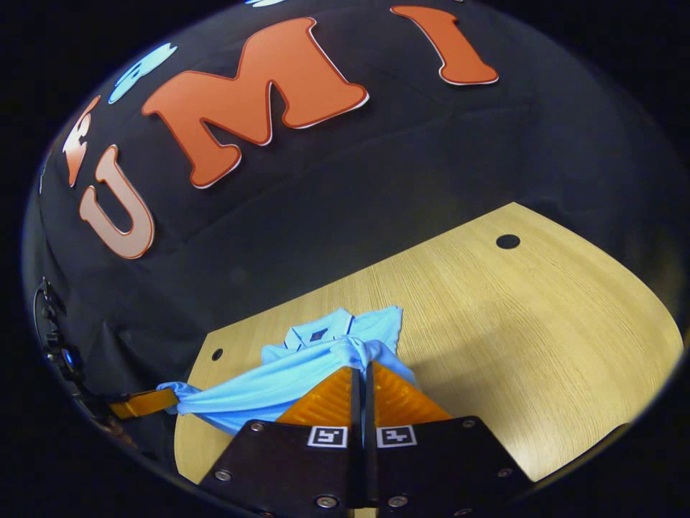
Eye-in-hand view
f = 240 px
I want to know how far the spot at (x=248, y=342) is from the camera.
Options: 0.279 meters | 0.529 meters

0.529 meters

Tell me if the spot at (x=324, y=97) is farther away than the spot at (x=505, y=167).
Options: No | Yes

No

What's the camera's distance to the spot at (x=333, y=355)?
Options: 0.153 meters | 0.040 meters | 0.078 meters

0.153 meters

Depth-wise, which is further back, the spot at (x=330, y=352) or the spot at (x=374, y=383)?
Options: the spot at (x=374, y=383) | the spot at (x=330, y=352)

the spot at (x=330, y=352)

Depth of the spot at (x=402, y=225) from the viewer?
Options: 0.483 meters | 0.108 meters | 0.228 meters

0.483 meters

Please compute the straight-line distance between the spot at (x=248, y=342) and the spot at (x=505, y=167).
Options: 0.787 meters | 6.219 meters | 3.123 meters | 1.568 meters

0.787 meters

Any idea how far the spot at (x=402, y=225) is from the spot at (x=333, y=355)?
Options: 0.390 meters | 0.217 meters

0.390 meters

